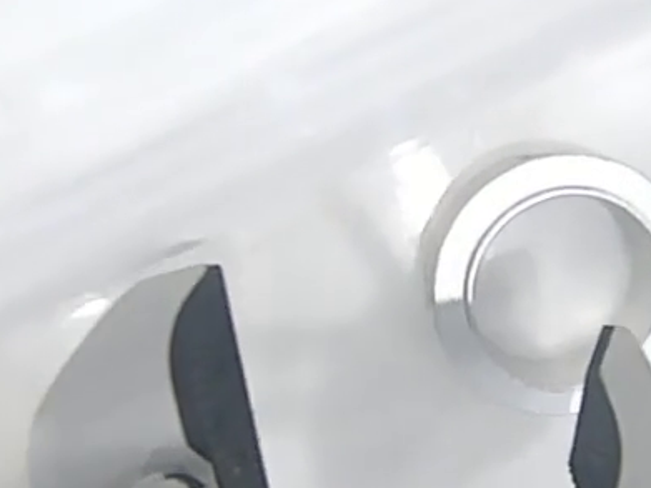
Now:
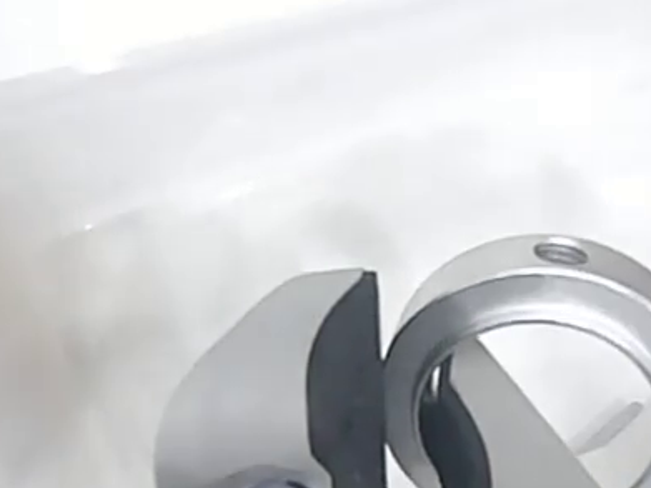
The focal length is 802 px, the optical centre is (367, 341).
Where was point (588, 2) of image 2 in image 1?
out of view
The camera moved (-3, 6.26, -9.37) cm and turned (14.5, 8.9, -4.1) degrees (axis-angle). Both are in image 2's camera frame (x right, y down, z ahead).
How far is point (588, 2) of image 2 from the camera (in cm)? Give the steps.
In image 1: out of view, so can't triangulate
Depth by eye ≈ 26.3 cm
